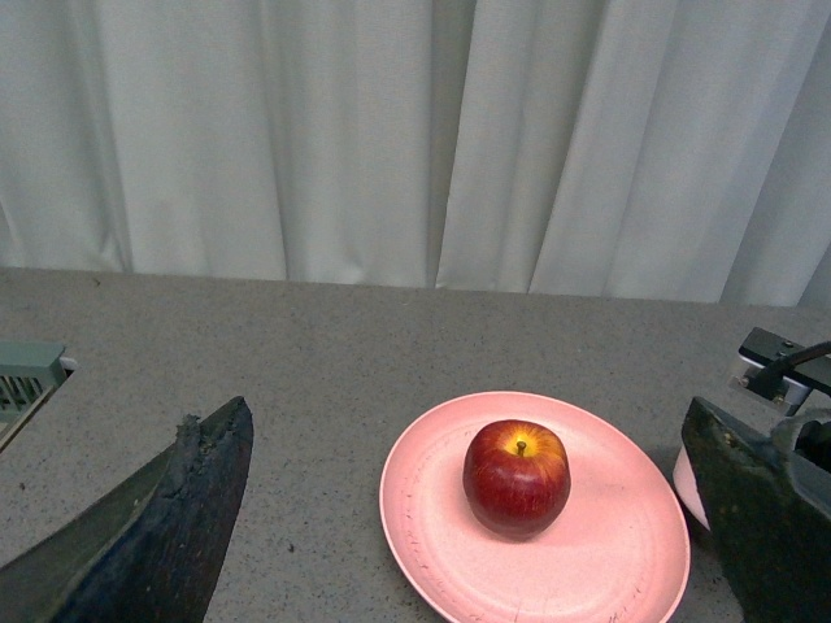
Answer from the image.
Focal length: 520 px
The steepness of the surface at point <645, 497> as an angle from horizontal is 42 deg.
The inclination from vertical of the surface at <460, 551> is 88 deg.
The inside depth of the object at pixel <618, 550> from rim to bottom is 2.4 cm.
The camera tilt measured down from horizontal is 33 deg.
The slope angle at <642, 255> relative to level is 89 deg.
